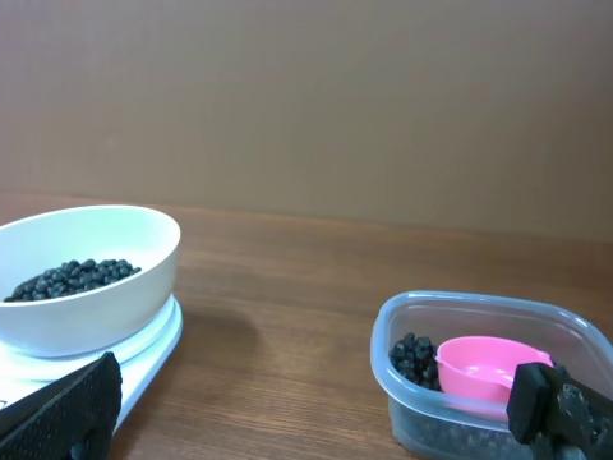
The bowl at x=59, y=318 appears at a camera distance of 275 millimeters.
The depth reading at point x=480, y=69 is 514 millimeters.
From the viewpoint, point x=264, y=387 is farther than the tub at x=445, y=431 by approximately 85 millimeters.
